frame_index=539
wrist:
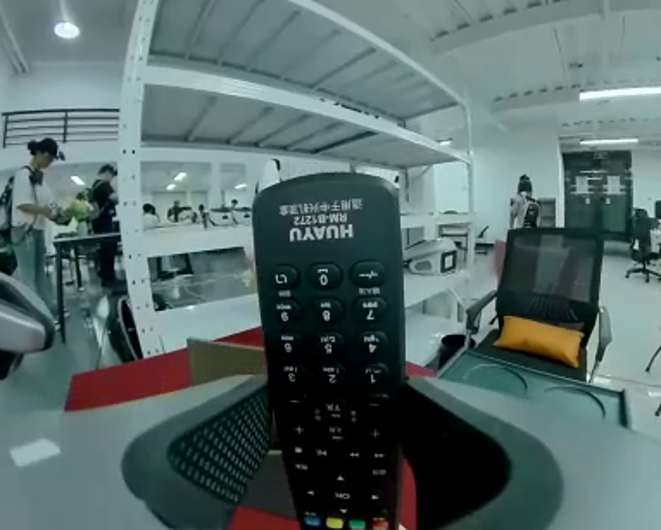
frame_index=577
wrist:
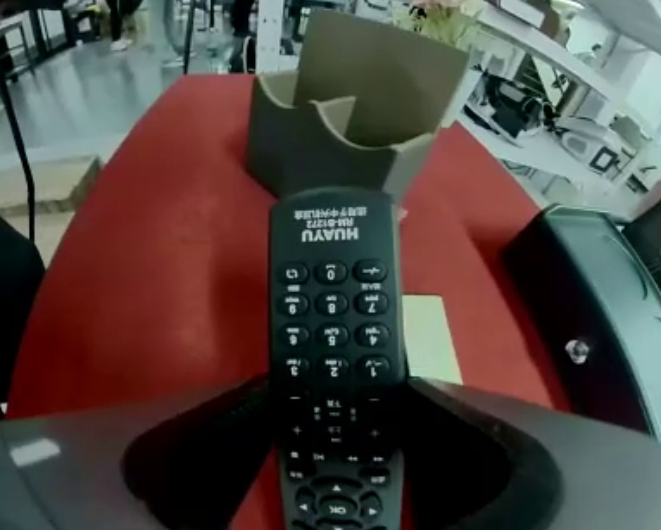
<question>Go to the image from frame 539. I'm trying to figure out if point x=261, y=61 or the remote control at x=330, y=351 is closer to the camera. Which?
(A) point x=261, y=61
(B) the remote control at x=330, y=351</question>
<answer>B</answer>
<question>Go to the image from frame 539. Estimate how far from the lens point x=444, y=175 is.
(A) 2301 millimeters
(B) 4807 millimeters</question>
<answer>B</answer>
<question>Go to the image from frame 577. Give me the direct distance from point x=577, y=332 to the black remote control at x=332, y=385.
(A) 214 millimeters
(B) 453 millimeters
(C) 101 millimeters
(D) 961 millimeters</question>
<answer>A</answer>
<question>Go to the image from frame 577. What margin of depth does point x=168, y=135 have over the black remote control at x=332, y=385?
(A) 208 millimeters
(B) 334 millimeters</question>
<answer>A</answer>
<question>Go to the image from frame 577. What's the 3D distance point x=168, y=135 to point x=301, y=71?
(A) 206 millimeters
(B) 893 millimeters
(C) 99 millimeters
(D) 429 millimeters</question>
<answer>A</answer>
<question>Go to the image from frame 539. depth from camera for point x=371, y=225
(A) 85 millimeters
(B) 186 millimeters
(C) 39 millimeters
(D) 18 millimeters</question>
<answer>A</answer>
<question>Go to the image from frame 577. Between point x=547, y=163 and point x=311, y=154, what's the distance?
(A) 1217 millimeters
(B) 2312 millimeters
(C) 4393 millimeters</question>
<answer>A</answer>
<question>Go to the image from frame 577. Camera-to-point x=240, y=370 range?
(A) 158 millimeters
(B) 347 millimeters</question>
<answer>A</answer>
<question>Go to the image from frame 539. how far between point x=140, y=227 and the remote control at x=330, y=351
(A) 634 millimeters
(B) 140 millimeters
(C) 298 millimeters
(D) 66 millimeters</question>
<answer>A</answer>
